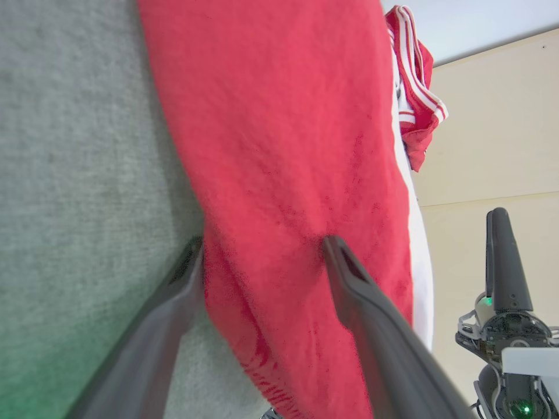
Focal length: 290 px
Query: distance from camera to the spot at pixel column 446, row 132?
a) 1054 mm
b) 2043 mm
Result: a
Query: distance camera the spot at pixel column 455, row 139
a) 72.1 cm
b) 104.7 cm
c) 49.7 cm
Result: b
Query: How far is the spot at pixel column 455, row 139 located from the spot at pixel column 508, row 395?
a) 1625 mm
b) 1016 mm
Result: b
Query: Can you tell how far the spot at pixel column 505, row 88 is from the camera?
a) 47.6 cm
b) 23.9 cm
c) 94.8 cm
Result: c
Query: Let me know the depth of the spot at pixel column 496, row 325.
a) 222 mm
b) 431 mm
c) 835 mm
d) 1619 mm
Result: a
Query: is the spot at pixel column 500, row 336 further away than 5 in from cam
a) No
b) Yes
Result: b
